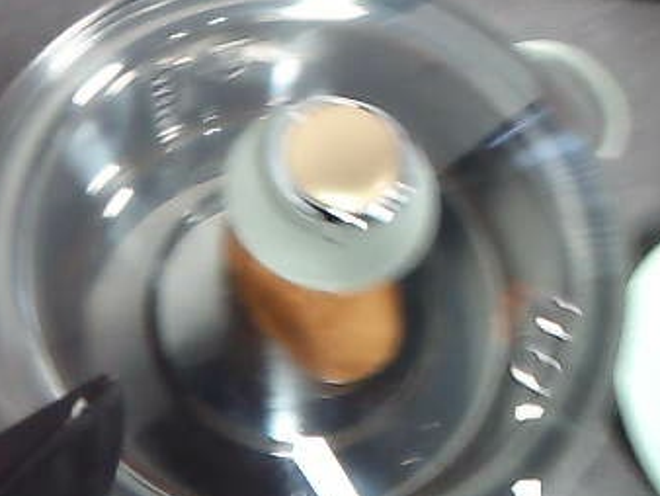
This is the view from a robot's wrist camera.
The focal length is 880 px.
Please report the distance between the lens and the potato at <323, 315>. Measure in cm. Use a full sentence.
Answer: The potato at <323, 315> has a depth from the camera of 36.4 cm.
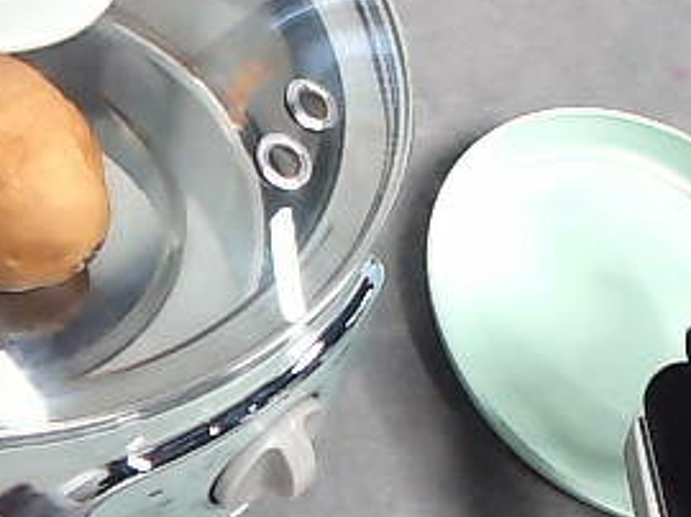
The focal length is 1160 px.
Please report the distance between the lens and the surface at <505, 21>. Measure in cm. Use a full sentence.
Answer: The surface at <505, 21> has a depth from the camera of 59.0 cm.
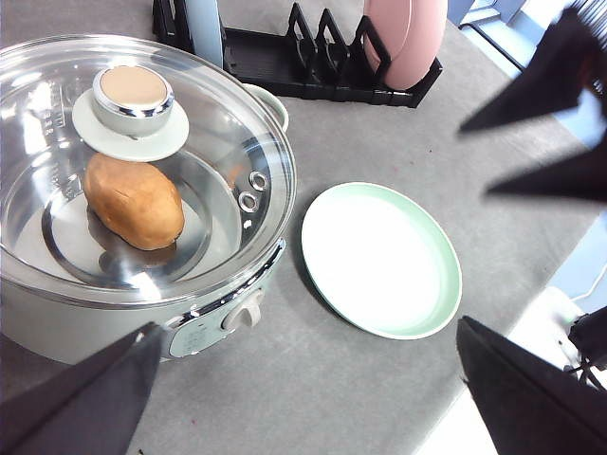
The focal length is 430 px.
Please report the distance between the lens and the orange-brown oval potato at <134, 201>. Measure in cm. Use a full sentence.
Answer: The orange-brown oval potato at <134, 201> has a depth from the camera of 33.3 cm.
